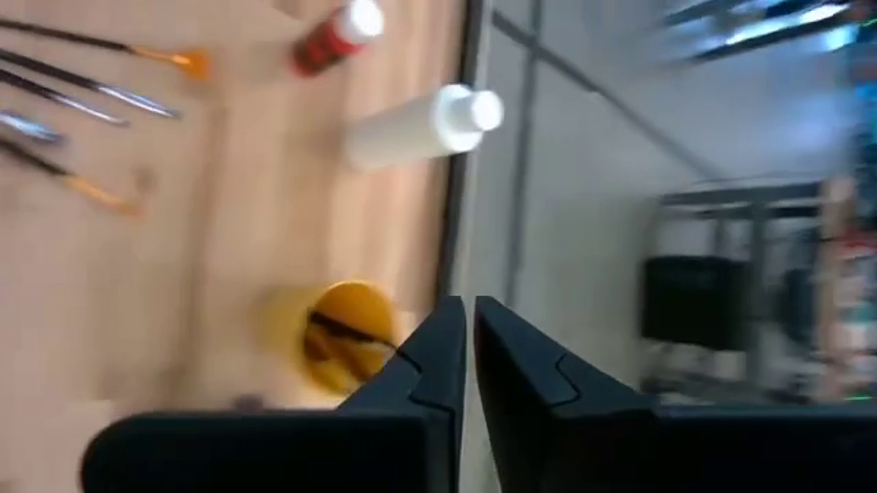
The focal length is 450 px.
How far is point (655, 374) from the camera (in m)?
2.662
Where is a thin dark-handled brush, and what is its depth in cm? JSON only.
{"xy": [189, 60], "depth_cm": 33.1}
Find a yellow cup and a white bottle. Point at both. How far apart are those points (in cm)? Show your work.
Yellow cup: at (336, 362), depth ≈ 32.3 cm
White bottle: at (433, 128), depth ≈ 31.8 cm
Difference across the image ≈ 18.3 cm
Depth difference = 32.3 − 31.8 = 0.5 cm
Total distance = √(difference across the image² + depth difference²) = √(18.3² + 0.5²) = 18.3 cm
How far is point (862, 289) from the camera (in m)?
2.320
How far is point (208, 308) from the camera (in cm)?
34.2
